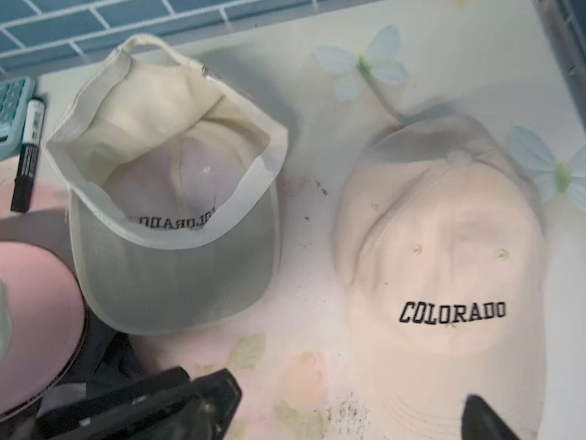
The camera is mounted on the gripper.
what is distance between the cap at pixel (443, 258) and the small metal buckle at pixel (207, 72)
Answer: They're about 281 millimeters apart.
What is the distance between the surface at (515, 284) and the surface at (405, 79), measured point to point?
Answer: Somewhere around 256 millimeters.
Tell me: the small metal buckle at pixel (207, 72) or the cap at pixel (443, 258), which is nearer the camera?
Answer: The cap is closer.
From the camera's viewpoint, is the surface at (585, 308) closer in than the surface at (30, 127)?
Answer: Yes.
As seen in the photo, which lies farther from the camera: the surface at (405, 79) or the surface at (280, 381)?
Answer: It would be the surface at (405, 79).
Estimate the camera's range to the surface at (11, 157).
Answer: Somewhere near 505 millimeters.
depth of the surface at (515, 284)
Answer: Roughly 277 millimeters.
